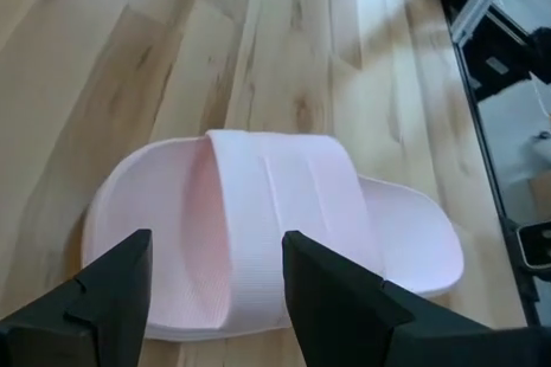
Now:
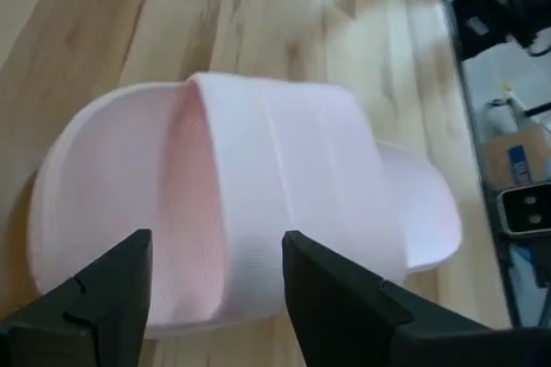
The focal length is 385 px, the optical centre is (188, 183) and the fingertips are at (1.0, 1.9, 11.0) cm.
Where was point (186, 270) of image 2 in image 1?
[200, 286]
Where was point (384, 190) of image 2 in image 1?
[367, 223]
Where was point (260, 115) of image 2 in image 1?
[260, 163]
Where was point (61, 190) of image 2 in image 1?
[105, 223]
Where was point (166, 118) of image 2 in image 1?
[187, 167]
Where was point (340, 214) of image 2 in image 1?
[327, 243]
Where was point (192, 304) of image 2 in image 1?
[205, 315]
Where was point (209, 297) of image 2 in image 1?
[218, 308]
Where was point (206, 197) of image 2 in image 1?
[218, 229]
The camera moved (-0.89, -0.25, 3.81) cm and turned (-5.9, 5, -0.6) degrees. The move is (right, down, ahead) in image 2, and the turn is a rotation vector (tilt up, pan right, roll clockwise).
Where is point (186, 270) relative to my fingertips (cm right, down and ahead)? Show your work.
In image 1: (200, 286)
Lens distortion: small
With the camera's turn undone = (200, 286) rotated by (5.9, -5, 0.6) degrees = (166, 245)
Shift in y = 245 − 270 = -25 px
Pixels from centre = 245 − 183 = 62 px
Depth = (focal length × move down − pixels from centre × move ahead) ÷ shift = (385 × (-0.25) − 62 × 3.81) ÷ (-25) = (-96.25 − 236.22) ÷ (-25) = -332.47 ÷ (-25) = 13.3 cm
Right of the camera = (x − centre x) × depth ÷ focal length = (186 − 188) × 13.3 ÷ 385 = -0.1 cm
Down from the camera = (y − centre y) × depth ÷ focal length = (270 − 183) × 13.3 ÷ 385 = 3.0 cm
From the fingertips = (right, down, depth) − fingertips = (-0.1, 3.0, 13.3) − (1.0, 1.9, 11.0) = (-1.1, 1.1, 2.3) cm
Would the fingertips close on that exact spot? no
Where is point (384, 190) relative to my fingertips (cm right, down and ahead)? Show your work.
In image 1: (367, 223)
Lens distortion: small
With the camera's turn undone = (367, 223) rotated by (5.9, -5, 0.6) degrees = (327, 184)
Shift in x = 327 − 384 = -57 px
Pixels from centre = 327 − 188 = 139 px
Depth = (focal length × move right − pixels from centre × move ahead) ÷ shift = (385 × (-0.89) − 139 × 3.81) ÷ (-57) = (-342.65 − 529.59) ÷ (-57) = -872.24 ÷ (-57) = 15.3 cm
Right of the camera = (x − centre x) × depth ÷ focal length = (384 − 188) × 15.3 ÷ 385 = 7.8 cm
Down from the camera = (y − centre y) × depth ÷ focal length = (190 − 183) × 15.3 ÷ 385 = 0.3 cm
From the fingertips = (right, down, depth) − fingertips = (7.8, 0.3, 15.3) − (1.0, 1.9, 11.0) = (6.8, -1.6, 4.3) cm
Would the fingertips close on that exact spot? no
